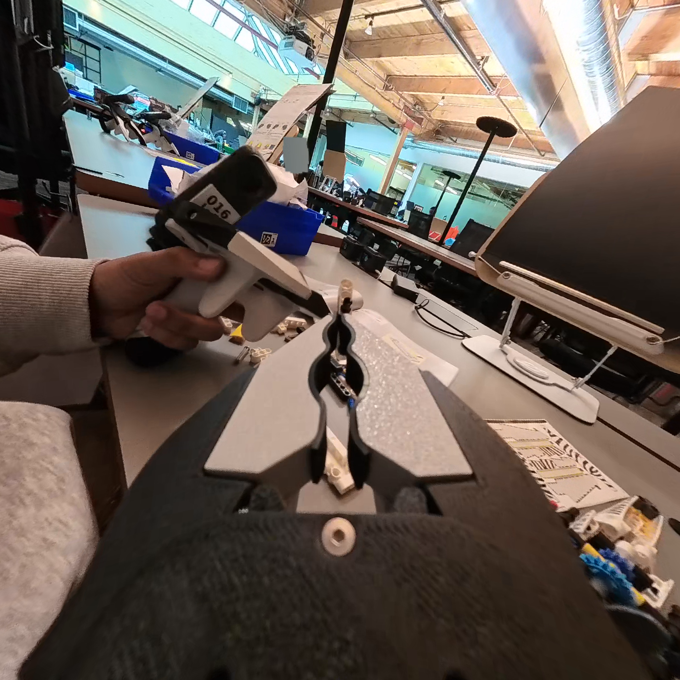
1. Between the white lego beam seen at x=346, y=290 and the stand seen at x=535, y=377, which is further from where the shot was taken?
The stand.
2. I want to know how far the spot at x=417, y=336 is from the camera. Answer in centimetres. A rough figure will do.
49 cm.
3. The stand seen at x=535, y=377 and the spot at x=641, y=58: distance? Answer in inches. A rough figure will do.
191 in.
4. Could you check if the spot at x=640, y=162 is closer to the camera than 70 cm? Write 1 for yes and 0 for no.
1
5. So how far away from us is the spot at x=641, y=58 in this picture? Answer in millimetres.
3013 mm.
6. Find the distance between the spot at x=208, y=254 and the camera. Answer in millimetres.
202 mm.
